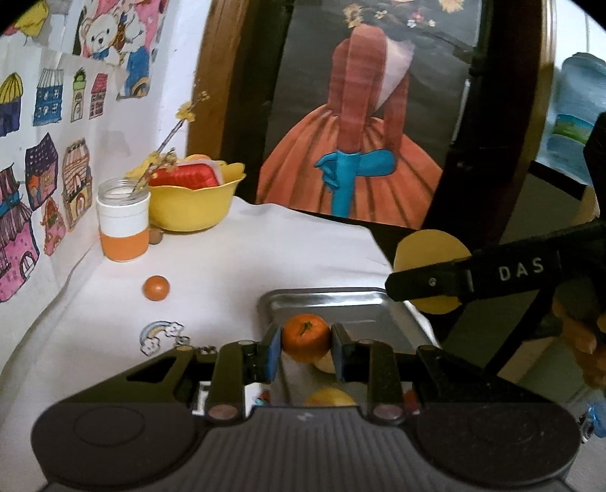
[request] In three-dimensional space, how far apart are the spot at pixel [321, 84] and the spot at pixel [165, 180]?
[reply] 0.521m
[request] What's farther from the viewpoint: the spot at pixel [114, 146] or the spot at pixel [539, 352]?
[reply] The spot at pixel [539, 352]
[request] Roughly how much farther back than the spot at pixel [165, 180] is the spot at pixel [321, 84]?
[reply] 0.251m
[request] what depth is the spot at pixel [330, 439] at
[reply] 0.049m
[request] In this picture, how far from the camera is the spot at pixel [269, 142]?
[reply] 0.752m
